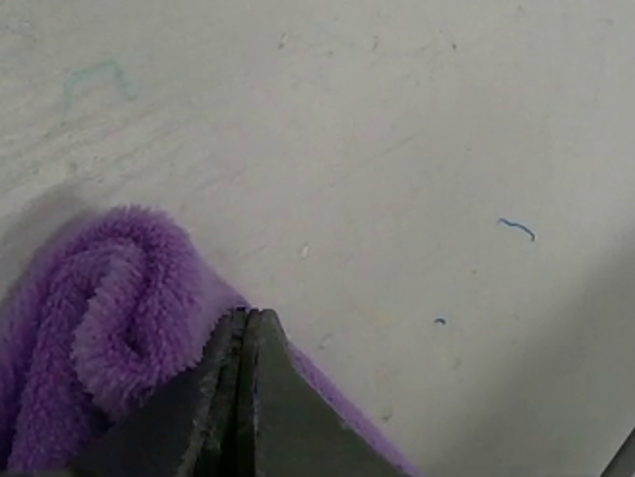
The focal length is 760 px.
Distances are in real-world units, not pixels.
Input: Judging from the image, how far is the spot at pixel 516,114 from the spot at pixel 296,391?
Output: Roughly 15.3 centimetres.
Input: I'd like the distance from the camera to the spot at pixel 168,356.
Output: Roughly 12.2 centimetres.
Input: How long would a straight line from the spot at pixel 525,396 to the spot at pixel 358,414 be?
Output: Roughly 8.9 centimetres.
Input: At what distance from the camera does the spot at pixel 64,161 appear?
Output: Roughly 12.8 centimetres.
